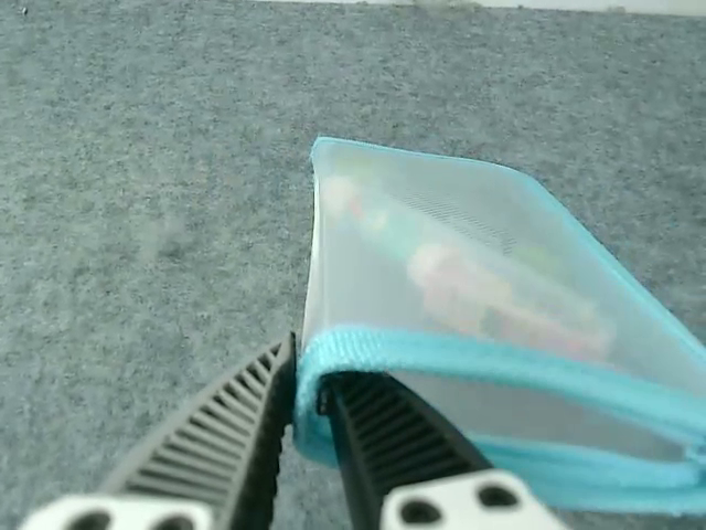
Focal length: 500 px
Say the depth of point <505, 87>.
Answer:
About 28.4cm.
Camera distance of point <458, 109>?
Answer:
About 27.8cm.
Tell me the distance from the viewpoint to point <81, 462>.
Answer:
About 20.0cm.
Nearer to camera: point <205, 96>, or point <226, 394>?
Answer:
Point <226, 394>.
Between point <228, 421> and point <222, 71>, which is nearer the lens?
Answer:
Point <228, 421>.
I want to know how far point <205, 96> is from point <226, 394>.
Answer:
About 23.2cm.
